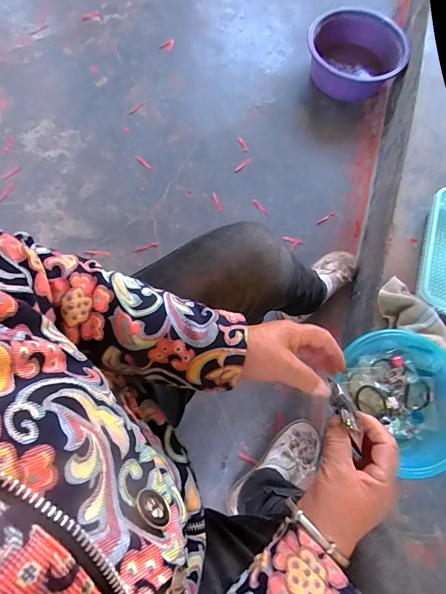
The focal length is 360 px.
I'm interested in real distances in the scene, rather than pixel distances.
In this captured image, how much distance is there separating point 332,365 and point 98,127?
96.4 cm

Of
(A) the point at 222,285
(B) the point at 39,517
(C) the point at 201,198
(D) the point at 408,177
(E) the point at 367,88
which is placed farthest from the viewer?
(E) the point at 367,88

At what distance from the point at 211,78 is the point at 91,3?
48.9cm

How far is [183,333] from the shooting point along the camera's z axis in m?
0.319

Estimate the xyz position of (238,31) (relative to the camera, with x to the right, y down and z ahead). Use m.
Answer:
(0.048, -0.848, 1.154)

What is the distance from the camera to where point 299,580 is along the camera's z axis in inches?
10.59

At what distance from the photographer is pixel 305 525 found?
11.56 inches

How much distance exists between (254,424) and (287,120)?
0.848m

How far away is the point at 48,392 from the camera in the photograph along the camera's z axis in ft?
0.650

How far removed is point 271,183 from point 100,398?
88.1 centimetres

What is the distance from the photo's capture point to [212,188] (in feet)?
3.206

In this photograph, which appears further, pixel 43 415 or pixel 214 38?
pixel 214 38

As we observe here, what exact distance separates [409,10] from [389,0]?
141 millimetres

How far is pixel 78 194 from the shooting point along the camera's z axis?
3.167 feet

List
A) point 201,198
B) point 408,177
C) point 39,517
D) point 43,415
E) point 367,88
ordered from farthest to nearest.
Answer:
point 367,88
point 201,198
point 408,177
point 43,415
point 39,517

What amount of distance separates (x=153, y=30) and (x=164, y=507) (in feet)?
4.340

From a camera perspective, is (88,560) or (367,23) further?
(367,23)

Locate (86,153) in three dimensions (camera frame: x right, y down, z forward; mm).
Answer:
(-373, -392, 989)

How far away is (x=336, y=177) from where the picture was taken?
1019 mm

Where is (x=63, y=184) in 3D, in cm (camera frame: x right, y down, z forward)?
(-42.7, -30.2, 96.8)

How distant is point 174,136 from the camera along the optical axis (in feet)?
3.381

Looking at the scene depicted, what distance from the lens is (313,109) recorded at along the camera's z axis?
1083 millimetres

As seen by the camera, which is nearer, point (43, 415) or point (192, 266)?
point (43, 415)
